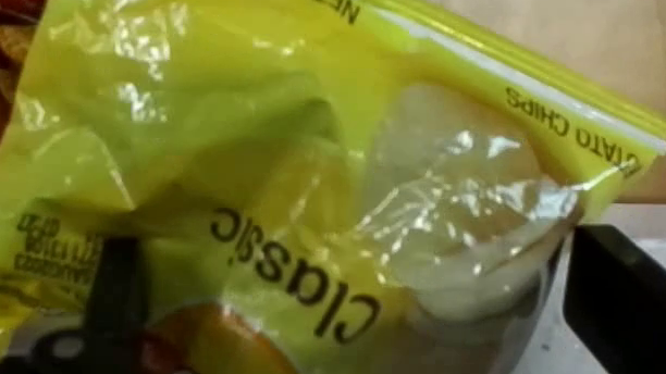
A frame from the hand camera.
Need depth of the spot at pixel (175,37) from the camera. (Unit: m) Estimated at 0.139 meters.
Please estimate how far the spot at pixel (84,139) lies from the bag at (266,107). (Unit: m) ~0.034 meters
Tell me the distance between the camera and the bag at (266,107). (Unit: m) It's 0.141 meters away.
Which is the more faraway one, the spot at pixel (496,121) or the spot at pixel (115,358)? The spot at pixel (496,121) is the farther one.
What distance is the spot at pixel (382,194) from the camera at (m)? About 0.145 meters.
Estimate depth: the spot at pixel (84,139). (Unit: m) The depth is 0.141 meters.
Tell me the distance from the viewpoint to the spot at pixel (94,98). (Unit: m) Estimated at 0.140 meters.
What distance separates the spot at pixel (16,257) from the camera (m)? About 0.144 meters.
